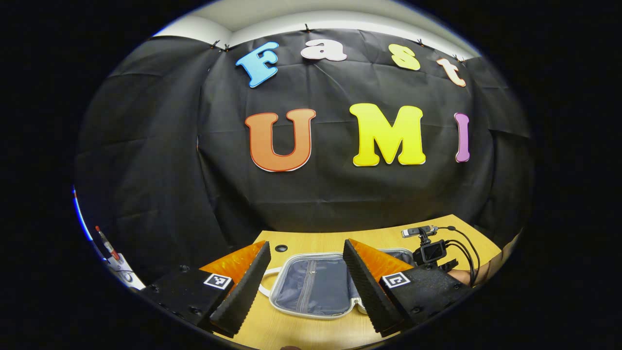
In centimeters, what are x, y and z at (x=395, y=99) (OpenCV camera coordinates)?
(37.6, -38.4, 52.1)

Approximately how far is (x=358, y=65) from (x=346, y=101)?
0.25m

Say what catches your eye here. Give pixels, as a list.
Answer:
- stand (430, 250)

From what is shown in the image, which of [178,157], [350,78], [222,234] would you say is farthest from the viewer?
[222,234]

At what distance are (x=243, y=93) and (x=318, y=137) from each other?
1.481 ft

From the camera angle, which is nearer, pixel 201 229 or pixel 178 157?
pixel 178 157

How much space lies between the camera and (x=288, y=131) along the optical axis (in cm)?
61.0

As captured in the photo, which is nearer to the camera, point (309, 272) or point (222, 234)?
point (309, 272)

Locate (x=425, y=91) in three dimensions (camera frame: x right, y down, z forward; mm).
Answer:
(573, -482, 485)

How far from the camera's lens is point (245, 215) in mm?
685

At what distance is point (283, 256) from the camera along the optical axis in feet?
1.61

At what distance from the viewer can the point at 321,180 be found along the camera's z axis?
2.038 ft

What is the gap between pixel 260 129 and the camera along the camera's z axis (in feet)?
2.03

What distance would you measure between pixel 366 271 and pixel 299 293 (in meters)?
0.33

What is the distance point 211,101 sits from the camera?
1.805 ft

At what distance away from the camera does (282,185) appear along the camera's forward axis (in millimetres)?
640

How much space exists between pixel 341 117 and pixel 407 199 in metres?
0.50

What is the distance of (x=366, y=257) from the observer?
0.343 ft
